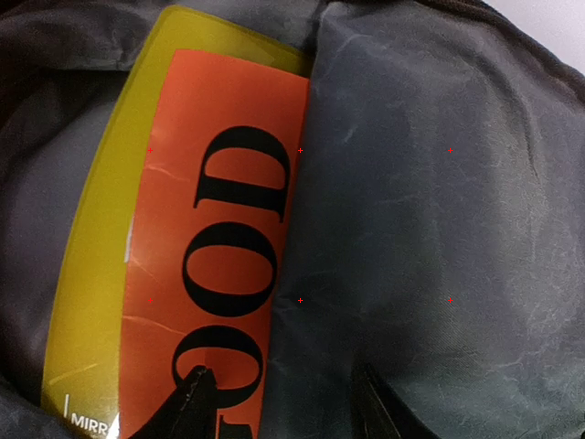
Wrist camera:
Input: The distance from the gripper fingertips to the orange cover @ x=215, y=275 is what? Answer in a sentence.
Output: Distance is 1.7 inches.
